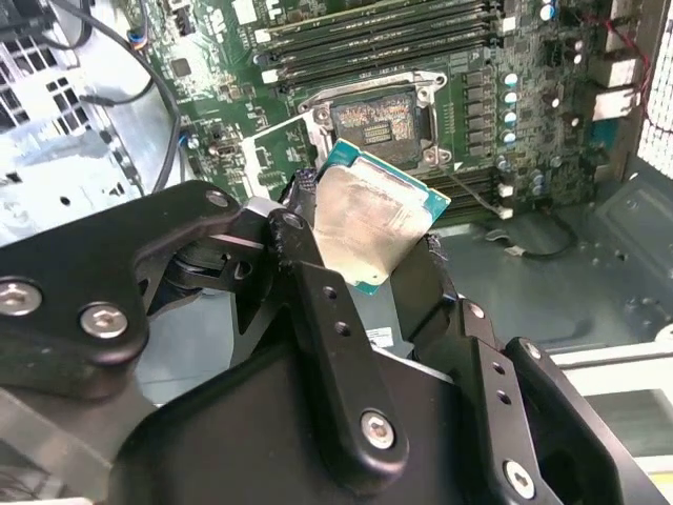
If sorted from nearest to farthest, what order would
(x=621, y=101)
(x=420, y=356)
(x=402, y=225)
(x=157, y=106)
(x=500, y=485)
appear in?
1. (x=500, y=485)
2. (x=420, y=356)
3. (x=402, y=225)
4. (x=621, y=101)
5. (x=157, y=106)

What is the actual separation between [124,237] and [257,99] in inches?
9.30

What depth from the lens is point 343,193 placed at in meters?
0.140

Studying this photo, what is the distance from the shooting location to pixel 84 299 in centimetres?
6.2

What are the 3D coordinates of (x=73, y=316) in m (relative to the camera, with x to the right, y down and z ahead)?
(-0.037, 0.009, 0.059)

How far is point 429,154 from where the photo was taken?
0.306 meters

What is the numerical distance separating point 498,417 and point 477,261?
0.251 meters

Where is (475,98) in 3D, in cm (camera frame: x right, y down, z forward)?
(9.6, -10.4, 28.3)

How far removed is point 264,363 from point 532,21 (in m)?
0.282

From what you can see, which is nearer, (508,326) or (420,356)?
(420,356)

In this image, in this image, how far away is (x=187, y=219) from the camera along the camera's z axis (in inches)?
3.56

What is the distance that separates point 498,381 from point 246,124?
0.858 ft

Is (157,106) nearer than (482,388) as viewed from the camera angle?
No

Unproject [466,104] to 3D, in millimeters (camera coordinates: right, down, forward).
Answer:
(91, -101, 286)

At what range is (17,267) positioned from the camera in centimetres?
6.1

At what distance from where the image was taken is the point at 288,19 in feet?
0.853

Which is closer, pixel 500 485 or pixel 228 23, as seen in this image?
pixel 500 485

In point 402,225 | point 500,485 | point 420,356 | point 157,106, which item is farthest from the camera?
point 157,106

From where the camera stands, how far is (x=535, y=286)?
28.0 centimetres

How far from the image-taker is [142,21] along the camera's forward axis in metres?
0.257

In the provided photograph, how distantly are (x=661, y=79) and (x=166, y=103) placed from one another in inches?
12.07

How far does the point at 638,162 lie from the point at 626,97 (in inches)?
1.70

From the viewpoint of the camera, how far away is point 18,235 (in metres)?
0.260
